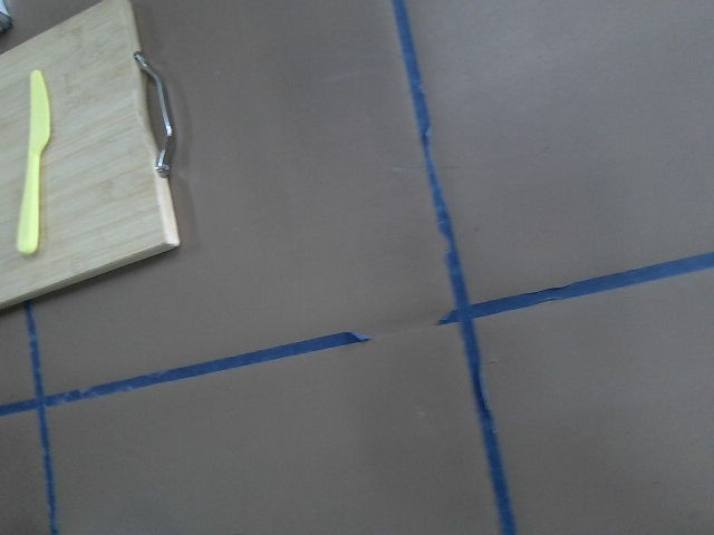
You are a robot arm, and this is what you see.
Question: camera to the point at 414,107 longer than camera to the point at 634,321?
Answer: yep

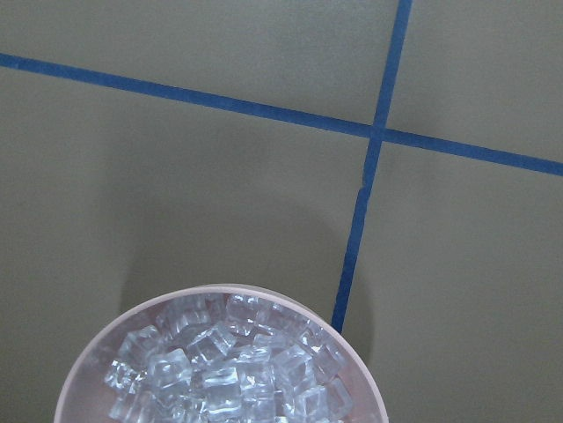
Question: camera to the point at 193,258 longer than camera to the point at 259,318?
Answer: yep

